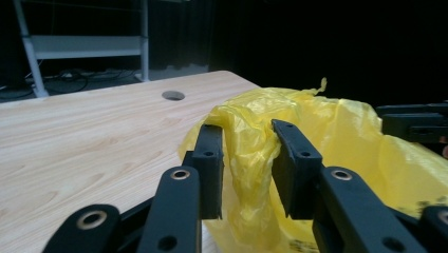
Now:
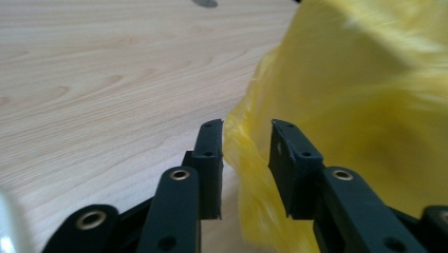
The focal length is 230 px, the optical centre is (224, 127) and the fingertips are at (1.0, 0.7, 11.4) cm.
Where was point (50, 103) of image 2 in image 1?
[41, 209]
